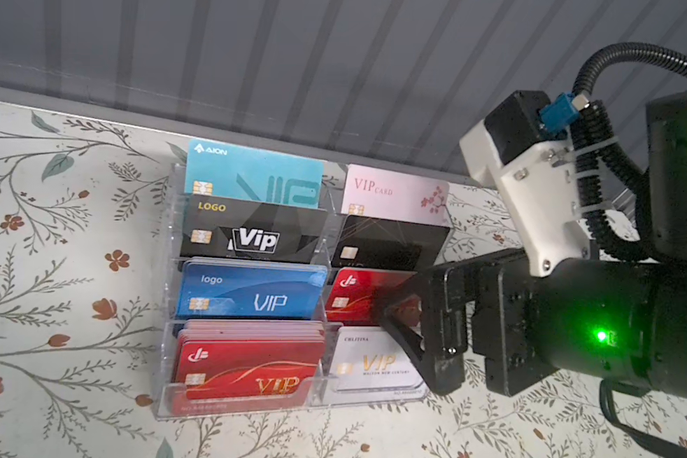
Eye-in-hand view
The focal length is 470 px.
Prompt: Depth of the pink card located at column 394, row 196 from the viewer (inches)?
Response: 13.0 in

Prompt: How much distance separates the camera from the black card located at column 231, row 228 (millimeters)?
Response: 280 mm

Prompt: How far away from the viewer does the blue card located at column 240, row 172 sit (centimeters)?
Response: 28.5 cm

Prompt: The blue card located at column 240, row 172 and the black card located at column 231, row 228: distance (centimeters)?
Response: 3.3 cm

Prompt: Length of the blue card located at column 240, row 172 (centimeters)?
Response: 8.5 cm

